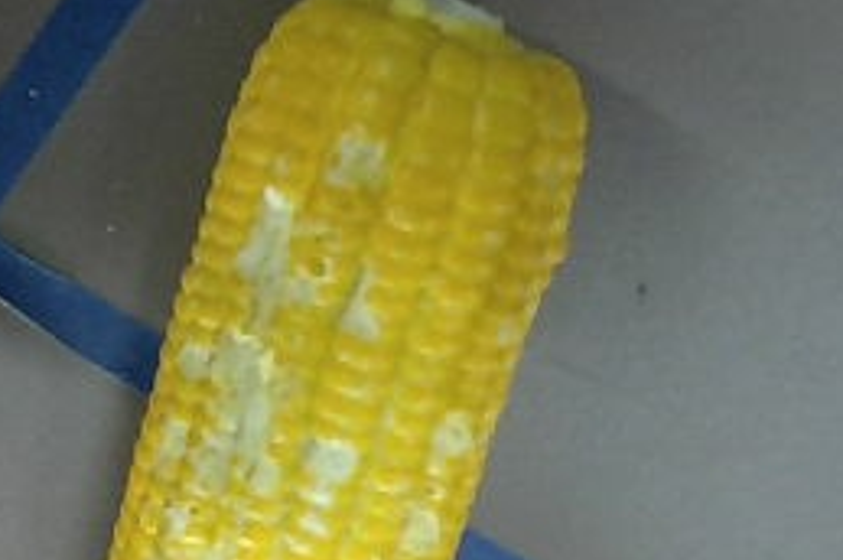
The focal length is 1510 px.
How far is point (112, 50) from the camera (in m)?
0.233
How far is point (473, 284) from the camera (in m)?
0.200
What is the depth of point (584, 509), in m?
0.261
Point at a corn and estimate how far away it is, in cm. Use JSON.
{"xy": [385, 229], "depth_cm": 19.5}
